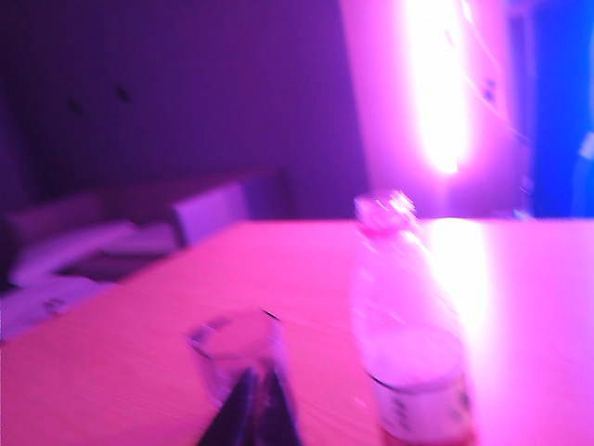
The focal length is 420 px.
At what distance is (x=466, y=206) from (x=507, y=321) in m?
1.072

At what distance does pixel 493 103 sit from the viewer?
1368 mm

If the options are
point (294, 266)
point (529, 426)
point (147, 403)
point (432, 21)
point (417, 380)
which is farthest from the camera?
point (432, 21)

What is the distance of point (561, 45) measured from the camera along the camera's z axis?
110.3cm

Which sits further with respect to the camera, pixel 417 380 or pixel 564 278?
pixel 564 278

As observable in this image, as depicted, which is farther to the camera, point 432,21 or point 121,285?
point 432,21

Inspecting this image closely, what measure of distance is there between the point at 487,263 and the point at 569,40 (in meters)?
0.790

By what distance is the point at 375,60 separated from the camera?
1.540m

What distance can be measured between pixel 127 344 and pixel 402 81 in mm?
1266

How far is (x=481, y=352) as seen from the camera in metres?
0.457

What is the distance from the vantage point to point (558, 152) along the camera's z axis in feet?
3.827

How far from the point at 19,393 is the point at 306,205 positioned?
1878 millimetres

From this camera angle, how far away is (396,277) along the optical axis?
231mm

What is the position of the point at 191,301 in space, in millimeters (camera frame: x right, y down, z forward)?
(-194, 140, 742)

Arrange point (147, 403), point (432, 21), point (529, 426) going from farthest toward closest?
point (432, 21), point (147, 403), point (529, 426)

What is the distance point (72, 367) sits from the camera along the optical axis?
0.601 metres

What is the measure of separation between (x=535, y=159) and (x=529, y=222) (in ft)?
1.655

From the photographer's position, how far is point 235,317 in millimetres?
425

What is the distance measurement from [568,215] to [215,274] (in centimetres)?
98.4

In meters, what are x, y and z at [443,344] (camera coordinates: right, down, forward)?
(0.077, 0.067, 0.233)

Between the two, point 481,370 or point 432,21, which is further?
point 432,21

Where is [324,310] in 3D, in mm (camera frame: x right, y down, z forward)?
(32, 130, 617)

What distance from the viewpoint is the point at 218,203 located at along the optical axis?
2.103 m
